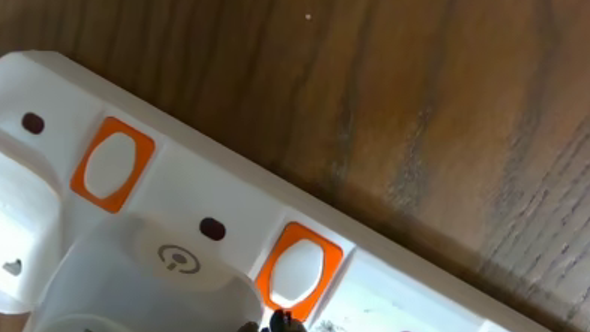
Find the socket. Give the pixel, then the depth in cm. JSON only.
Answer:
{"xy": [174, 175], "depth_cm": 12.3}

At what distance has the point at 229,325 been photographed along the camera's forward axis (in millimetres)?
100

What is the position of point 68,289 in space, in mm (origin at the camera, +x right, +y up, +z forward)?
(-47, -25, 95)

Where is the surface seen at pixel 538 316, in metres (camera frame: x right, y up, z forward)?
(0.065, -0.041, 0.134)

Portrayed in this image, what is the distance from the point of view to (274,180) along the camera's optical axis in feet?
0.434

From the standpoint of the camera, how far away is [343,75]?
0.429 ft

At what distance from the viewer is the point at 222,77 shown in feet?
0.450

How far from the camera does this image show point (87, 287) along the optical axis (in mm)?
94

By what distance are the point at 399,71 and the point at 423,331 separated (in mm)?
65

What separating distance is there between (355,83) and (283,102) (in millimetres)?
20

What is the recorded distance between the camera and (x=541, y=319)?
134 mm

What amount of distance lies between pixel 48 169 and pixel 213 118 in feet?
0.154

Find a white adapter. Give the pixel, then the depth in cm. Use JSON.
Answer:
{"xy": [138, 298], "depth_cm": 9.4}

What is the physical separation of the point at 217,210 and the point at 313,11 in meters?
0.057

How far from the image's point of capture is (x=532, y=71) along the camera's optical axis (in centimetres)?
12.2

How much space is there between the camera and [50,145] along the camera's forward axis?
0.408 ft
